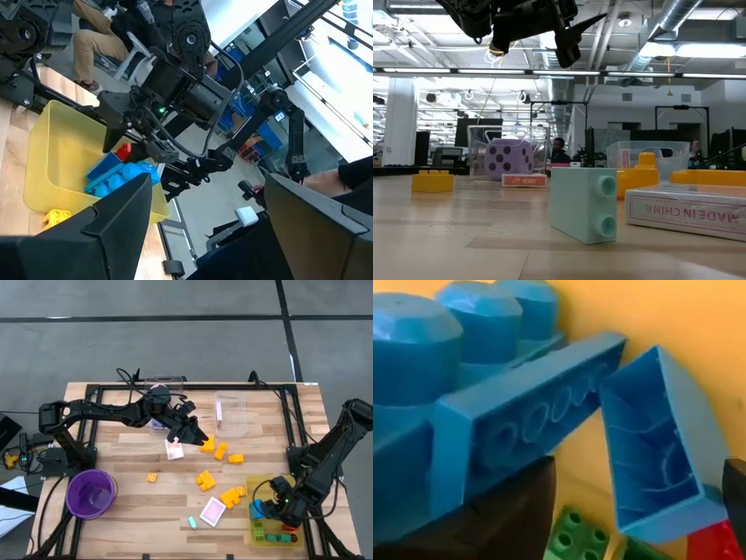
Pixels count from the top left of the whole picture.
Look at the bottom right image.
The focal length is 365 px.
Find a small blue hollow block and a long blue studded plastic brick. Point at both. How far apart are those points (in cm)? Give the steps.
Small blue hollow block: pixel (660, 448), depth ≈ 13.8 cm
Long blue studded plastic brick: pixel (406, 375), depth ≈ 7.8 cm
Gap across the image ≈ 6.8 cm
Depth gap = 13.8 - 7.8 = 6.0 cm
Distance = √(gap across the image² + depth gap²) = √(6.8² + 6.0²) = 9.1 cm
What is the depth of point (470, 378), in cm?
10.1
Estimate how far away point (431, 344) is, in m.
0.080
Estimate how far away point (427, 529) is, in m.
0.064
